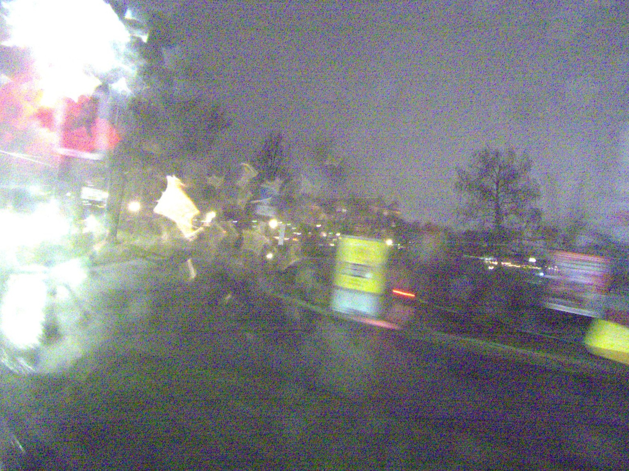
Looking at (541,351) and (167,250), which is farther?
(167,250)

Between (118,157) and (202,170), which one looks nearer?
(118,157)

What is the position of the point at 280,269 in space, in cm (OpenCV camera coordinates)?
(-129, 126, 1471)

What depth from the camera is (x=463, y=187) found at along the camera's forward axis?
3418 centimetres

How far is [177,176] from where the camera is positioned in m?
26.9

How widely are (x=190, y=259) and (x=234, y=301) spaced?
7553mm

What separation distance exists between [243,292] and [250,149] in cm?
519

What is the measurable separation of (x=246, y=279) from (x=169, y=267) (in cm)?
255

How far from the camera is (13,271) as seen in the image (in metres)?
7.95

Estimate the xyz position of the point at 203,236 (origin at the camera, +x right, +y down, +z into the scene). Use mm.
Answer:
(-11179, 85, 39254)

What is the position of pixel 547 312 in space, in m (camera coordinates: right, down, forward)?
(4.78, 1.52, 7.81)

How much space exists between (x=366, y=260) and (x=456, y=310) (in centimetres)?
412

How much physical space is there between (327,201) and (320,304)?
209ft

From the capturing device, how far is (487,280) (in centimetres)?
917

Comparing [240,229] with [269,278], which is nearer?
[269,278]

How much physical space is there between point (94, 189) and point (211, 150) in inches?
1117

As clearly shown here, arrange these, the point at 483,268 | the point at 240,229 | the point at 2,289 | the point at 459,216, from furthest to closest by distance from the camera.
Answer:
the point at 459,216 → the point at 240,229 → the point at 483,268 → the point at 2,289

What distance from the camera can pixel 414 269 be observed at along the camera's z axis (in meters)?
13.6

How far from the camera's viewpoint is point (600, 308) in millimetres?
7643

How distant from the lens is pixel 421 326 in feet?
24.3

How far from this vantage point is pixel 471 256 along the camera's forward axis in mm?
9945

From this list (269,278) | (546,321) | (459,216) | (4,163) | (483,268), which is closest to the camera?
(546,321)

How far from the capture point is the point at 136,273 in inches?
385
